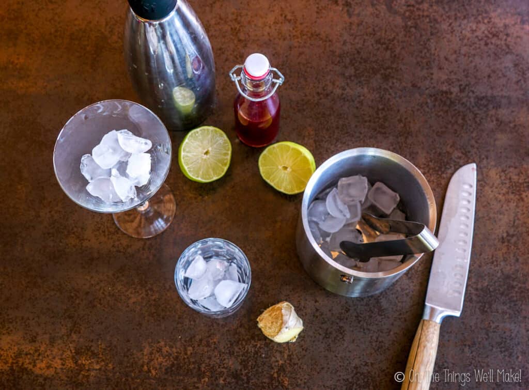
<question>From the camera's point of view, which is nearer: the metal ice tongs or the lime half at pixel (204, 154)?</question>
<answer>metal ice tongs</answer>
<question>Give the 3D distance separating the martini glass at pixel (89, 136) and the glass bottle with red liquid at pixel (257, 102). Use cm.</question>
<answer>17.3</answer>
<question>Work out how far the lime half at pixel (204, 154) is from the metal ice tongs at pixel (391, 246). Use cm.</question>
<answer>24.3</answer>
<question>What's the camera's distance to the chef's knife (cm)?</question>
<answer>83.6</answer>
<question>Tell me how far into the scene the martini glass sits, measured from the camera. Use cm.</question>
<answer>79.7</answer>
